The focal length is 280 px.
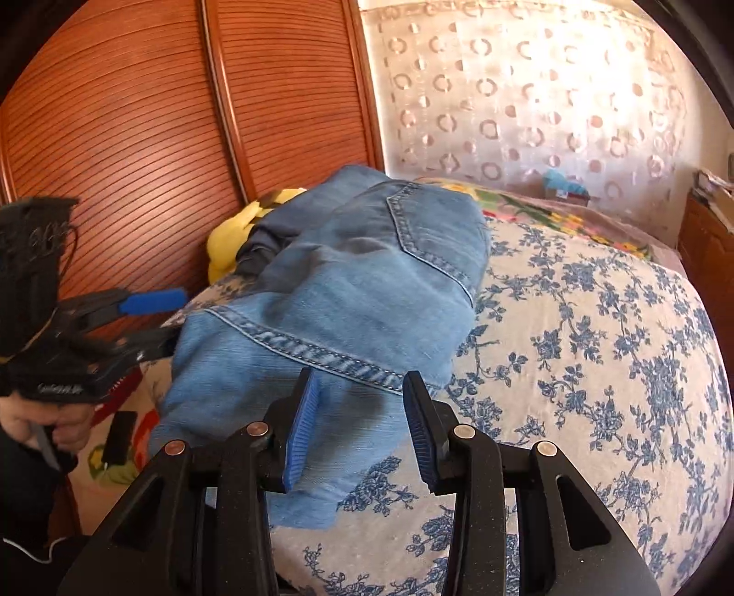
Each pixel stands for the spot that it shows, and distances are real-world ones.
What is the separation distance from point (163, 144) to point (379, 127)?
6.202ft

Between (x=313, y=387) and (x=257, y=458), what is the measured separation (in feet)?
0.148

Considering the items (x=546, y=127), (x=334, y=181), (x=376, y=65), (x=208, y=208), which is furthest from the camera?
(x=376, y=65)

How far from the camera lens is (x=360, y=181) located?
426mm

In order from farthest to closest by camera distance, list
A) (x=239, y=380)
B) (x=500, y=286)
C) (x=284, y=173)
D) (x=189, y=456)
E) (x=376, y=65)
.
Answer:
(x=376, y=65) > (x=284, y=173) > (x=500, y=286) > (x=239, y=380) > (x=189, y=456)

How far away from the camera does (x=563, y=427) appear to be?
5.59 inches

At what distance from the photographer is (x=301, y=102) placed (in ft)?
2.675

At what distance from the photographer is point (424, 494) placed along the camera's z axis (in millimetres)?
135

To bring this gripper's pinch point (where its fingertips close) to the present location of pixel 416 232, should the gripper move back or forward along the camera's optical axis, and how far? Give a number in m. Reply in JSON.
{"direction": "forward", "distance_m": 0.063}

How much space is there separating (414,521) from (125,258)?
82.6 centimetres

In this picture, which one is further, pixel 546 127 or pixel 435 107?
pixel 435 107

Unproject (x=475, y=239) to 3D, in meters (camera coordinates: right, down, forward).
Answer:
(0.091, -0.050, 0.203)

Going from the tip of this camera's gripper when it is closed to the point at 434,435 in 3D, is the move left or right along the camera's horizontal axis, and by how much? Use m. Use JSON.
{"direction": "right", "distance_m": 0.021}

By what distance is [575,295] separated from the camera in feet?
0.774

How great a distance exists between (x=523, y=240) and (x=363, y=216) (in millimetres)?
249

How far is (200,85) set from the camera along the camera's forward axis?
541 millimetres

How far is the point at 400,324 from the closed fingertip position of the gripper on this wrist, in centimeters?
3.6

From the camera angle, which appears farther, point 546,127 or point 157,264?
point 546,127

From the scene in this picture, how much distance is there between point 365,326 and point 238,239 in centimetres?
62.2

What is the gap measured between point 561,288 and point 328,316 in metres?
0.258

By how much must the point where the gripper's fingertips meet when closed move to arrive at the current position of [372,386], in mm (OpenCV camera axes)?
(5, 3, 0)

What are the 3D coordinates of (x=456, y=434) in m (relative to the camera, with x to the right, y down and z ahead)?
(0.029, 0.039, 0.074)

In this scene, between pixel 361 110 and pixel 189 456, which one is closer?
pixel 189 456

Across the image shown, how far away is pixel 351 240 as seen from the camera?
0.187m

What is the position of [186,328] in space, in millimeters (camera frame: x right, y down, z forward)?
(-92, 13, 130)

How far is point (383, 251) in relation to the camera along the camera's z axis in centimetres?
16.6

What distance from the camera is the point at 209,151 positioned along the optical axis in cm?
66.5
